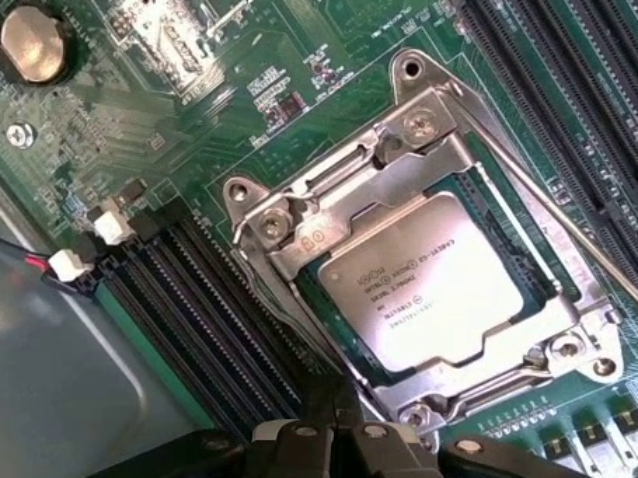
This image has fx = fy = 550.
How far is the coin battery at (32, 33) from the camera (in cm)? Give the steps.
True size ~ 2.0 cm
Edge pixels: (32, 6), (32, 83)
Apparent size = 83 - 6 = 77 px
Depth = focal length * true size / apparent size = 550 * 2.0 / 77 = 14.3 cm
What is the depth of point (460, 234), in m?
0.139
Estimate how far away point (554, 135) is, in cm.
13.2
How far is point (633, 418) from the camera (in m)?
0.152
